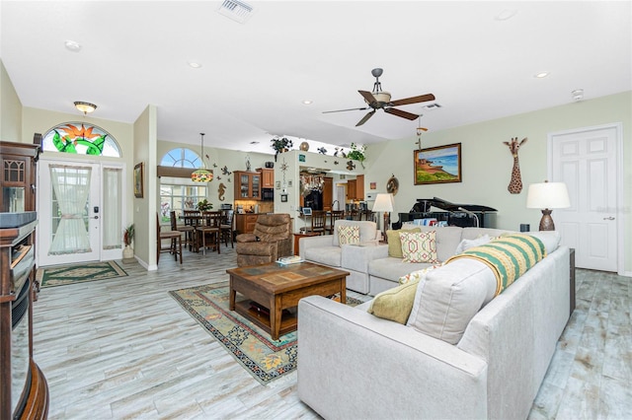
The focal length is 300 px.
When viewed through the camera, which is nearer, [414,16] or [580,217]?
[414,16]

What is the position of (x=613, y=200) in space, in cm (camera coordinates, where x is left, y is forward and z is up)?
(-461, 459, 15)

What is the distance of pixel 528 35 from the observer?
2928mm

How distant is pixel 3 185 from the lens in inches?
128

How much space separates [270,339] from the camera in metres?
2.46

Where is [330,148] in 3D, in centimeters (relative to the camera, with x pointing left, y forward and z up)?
(-44, 905, 189)

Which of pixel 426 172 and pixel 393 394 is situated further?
pixel 426 172

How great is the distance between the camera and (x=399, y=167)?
7.32m

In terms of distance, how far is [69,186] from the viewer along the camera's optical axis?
219 inches

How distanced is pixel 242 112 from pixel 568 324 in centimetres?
534

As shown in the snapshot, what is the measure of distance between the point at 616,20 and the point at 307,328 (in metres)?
3.83

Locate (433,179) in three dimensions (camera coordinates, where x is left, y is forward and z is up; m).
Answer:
(-2.63, 6.64, 0.68)

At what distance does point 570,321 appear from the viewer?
283 cm

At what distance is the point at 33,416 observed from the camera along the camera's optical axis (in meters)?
1.22

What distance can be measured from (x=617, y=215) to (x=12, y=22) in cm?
787

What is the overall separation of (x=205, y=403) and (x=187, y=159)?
24.7 ft

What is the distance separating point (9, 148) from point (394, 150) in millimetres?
6830

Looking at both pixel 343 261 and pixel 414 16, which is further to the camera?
pixel 343 261

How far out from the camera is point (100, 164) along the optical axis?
5.76 metres

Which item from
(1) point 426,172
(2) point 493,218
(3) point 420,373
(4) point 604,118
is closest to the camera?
(3) point 420,373

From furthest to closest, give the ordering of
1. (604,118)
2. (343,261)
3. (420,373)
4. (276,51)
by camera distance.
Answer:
(604,118)
(343,261)
(276,51)
(420,373)

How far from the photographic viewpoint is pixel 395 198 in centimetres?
738

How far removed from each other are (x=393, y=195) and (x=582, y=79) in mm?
4043
